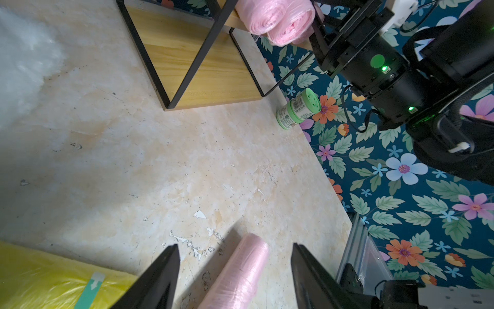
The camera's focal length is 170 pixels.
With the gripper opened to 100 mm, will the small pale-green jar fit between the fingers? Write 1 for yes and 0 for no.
1
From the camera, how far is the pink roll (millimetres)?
232 mm.
